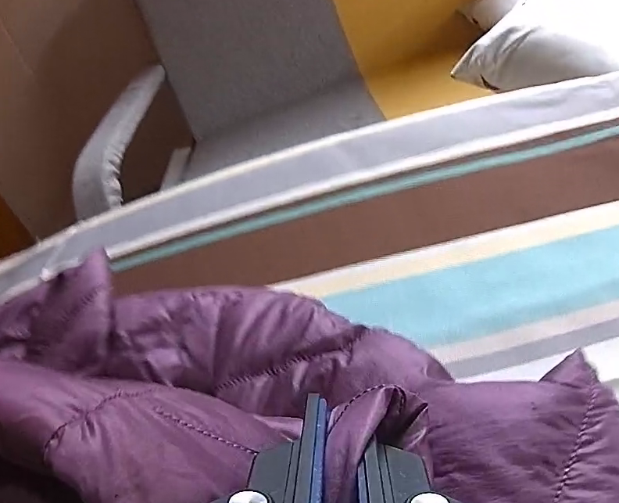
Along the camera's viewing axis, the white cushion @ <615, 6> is 18.5 inches out.
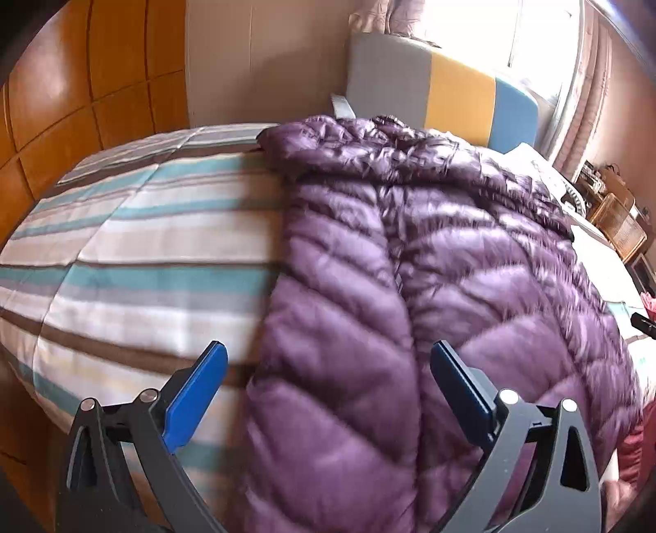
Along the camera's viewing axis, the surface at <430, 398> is 4.7 inches out.
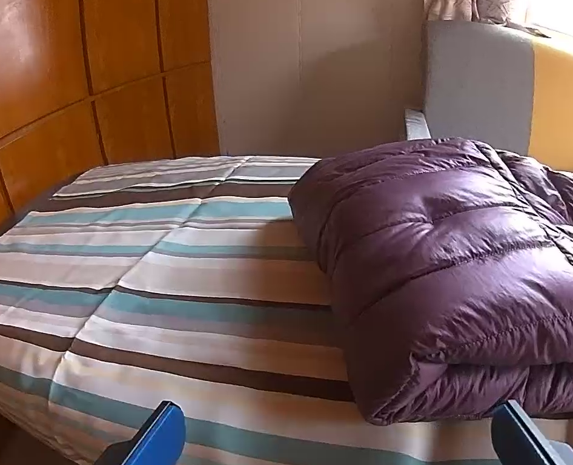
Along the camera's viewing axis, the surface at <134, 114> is 46.7 inches out.
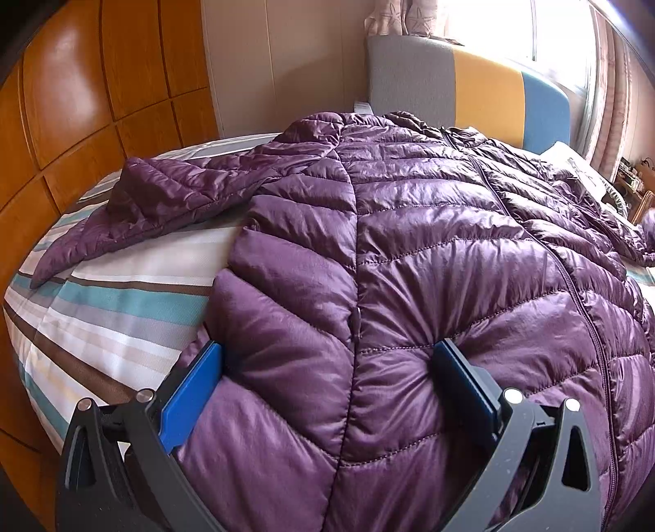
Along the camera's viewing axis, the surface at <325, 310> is 4.3 inches out.
